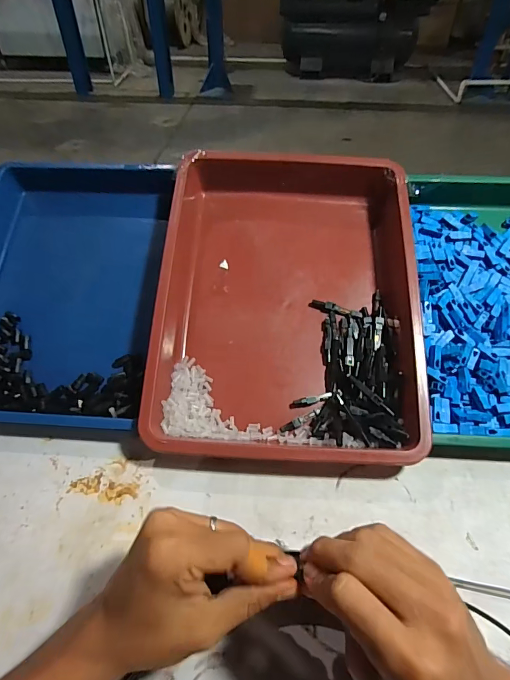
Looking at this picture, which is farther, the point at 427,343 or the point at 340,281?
the point at 340,281

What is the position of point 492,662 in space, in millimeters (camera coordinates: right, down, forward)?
(129, 175, 217)

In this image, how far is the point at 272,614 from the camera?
301 mm

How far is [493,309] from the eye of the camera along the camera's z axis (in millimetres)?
440

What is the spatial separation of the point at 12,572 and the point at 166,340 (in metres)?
0.235

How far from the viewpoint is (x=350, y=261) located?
47.5 centimetres

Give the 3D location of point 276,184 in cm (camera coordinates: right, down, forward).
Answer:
(2.7, -19.6, 50.3)

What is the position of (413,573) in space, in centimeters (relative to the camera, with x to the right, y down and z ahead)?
(8.4, 12.4, 21.3)

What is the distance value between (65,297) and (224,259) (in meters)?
0.192

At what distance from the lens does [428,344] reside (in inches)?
16.65

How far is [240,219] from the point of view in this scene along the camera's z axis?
0.500 m

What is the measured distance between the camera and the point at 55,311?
0.461 metres

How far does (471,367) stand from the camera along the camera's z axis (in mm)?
411

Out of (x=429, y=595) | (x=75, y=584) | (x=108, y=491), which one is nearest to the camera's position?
(x=429, y=595)

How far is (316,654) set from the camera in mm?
286

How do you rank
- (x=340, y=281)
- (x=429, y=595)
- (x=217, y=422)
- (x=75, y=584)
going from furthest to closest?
1. (x=340, y=281)
2. (x=217, y=422)
3. (x=75, y=584)
4. (x=429, y=595)

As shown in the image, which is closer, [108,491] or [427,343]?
[108,491]

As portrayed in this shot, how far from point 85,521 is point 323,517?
0.684ft

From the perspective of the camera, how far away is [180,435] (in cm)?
38.8

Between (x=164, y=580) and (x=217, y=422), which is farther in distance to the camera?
(x=217, y=422)

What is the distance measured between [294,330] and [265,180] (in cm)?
19.7

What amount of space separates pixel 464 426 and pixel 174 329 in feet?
1.019

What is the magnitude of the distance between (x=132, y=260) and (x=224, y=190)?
5.75 inches
